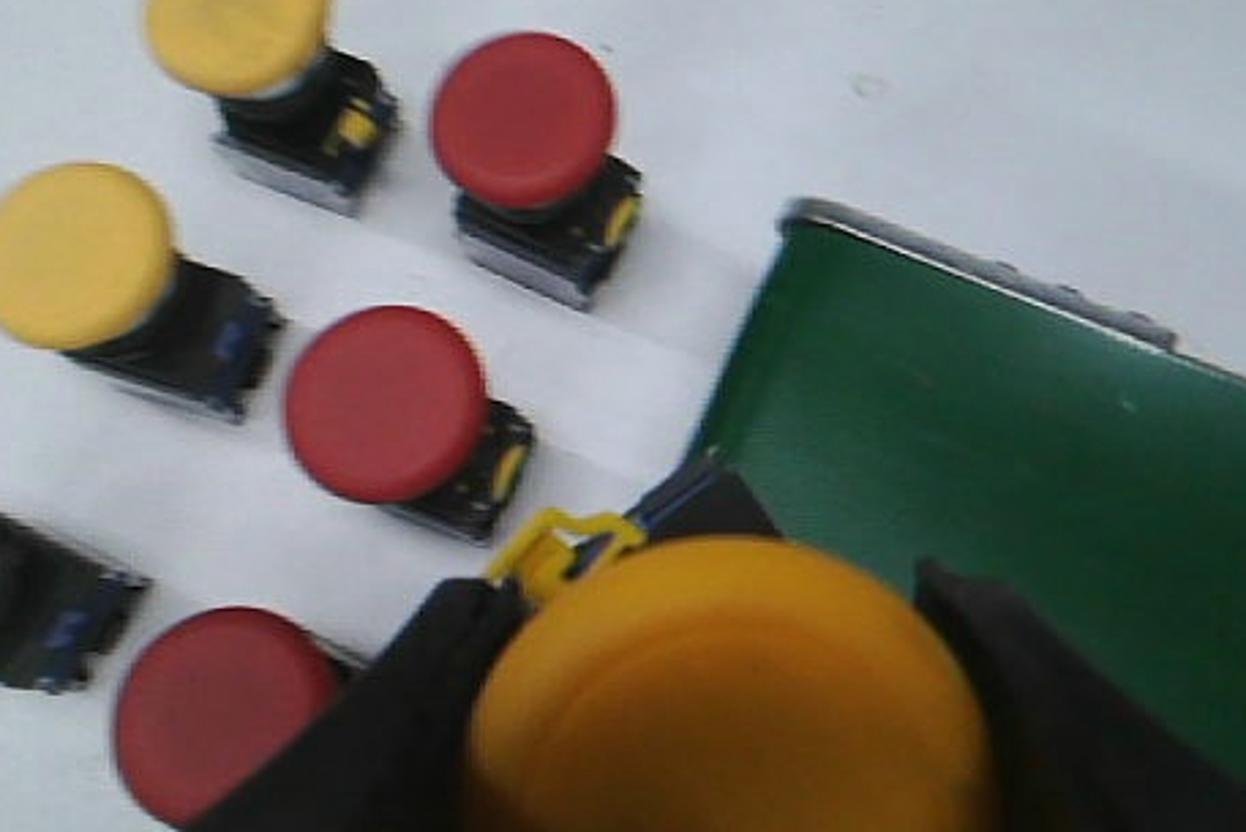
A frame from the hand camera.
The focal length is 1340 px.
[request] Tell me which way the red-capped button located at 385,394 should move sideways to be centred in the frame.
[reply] right
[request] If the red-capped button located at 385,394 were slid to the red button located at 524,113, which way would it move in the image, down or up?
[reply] up
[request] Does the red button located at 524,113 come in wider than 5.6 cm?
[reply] no
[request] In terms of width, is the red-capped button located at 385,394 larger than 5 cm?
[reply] no
